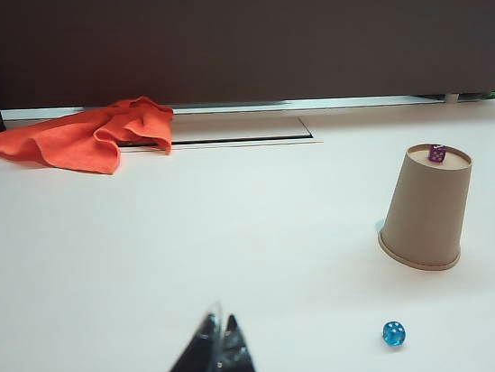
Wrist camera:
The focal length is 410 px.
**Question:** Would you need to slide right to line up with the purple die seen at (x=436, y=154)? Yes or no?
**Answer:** Yes

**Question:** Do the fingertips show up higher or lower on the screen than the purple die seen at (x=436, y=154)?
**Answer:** Lower

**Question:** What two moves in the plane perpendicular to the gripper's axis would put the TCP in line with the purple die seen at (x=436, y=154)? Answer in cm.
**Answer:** 15.7 cm to the right, then 8.0 cm down

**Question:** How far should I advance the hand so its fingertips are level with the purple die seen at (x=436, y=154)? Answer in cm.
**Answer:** 24.5 cm

